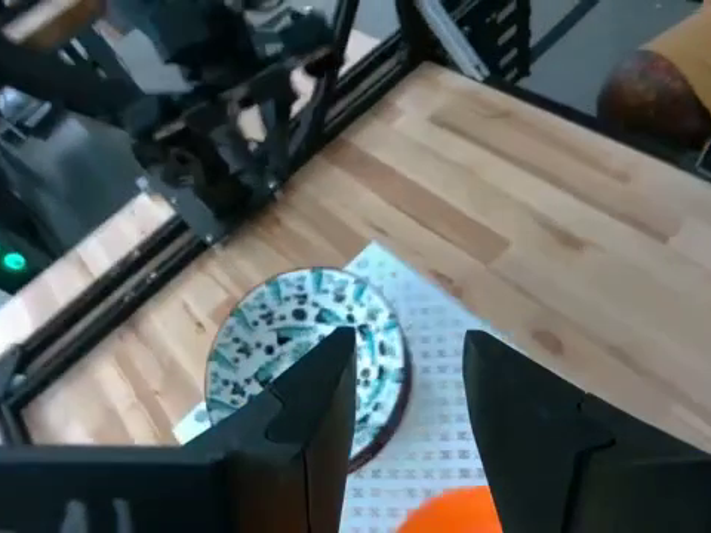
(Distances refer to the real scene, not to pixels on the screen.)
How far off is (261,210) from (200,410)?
350 millimetres

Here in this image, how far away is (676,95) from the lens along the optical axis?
751 mm

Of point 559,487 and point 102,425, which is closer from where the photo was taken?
point 559,487

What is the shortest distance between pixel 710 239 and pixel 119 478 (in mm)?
570

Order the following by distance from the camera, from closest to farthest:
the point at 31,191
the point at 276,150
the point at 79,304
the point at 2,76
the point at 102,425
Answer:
1. the point at 276,150
2. the point at 2,76
3. the point at 102,425
4. the point at 79,304
5. the point at 31,191

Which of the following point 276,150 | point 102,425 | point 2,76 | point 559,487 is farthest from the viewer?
point 102,425

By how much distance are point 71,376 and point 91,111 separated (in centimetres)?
32.3

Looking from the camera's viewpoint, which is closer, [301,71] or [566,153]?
[301,71]

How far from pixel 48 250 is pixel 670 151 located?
179.3 cm

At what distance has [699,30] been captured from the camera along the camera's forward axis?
0.76 meters

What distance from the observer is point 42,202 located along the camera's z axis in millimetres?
2077

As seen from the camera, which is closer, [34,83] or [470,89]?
[34,83]

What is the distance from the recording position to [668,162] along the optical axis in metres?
0.52

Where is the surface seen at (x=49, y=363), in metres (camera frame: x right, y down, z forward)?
(-0.386, 0.123, 0.617)

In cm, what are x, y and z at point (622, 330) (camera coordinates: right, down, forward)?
(25.4, 6.1, 44.2)

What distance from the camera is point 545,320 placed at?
0.47 m

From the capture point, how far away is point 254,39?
384 mm

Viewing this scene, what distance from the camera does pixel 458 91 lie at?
686mm

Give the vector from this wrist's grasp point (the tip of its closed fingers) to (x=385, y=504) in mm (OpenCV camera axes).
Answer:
(5, 129, 188)

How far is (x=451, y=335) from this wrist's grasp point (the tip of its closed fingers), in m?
0.24

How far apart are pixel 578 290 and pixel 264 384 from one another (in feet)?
1.09

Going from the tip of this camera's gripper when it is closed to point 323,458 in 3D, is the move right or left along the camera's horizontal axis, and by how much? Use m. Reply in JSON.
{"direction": "left", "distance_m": 0.019}

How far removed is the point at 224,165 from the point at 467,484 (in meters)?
0.47

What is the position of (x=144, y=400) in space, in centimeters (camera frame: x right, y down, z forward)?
(-24.1, 15.4, 55.7)

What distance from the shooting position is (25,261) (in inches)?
62.89

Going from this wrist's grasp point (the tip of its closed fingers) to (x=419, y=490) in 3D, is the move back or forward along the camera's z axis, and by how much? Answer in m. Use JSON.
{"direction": "forward", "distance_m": 0.187}

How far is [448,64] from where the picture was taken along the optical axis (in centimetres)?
72.5
